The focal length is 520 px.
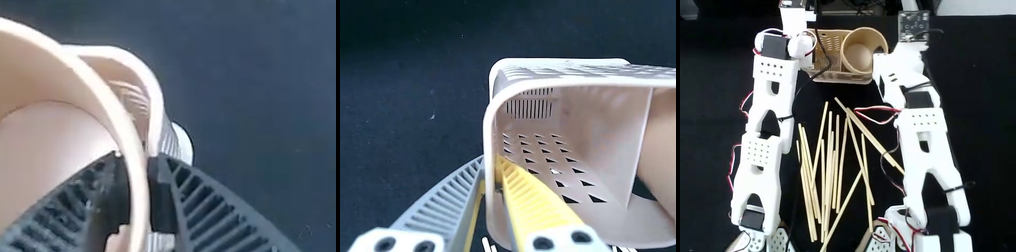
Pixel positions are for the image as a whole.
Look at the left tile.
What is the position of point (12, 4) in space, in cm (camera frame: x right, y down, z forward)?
(-11.5, -9.1, 38.8)

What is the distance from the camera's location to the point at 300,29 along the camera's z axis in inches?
13.99

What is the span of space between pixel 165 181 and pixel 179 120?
0.199 metres

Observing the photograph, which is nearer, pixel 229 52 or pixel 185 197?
pixel 185 197

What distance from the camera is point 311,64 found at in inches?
13.43

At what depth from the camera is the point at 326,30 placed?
1.161 ft

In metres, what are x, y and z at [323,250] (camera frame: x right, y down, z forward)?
(0.083, 0.067, 0.276)

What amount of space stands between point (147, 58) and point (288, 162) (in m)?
0.116

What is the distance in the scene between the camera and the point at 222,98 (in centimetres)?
33.1

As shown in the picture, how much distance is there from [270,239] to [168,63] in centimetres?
25.4

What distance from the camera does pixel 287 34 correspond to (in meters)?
0.354

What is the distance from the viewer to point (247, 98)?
0.331m

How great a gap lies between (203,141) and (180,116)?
0.023 metres

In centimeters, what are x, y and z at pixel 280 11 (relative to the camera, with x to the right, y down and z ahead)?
(8.0, -8.2, 36.3)

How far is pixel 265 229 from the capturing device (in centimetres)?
10.3

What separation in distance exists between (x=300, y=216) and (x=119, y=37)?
0.558 ft

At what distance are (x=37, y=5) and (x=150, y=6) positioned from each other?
8.5 centimetres

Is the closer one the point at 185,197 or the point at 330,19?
the point at 185,197

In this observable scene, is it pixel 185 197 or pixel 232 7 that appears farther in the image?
pixel 232 7

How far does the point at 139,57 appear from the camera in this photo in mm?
348

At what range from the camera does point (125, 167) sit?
0.131 metres
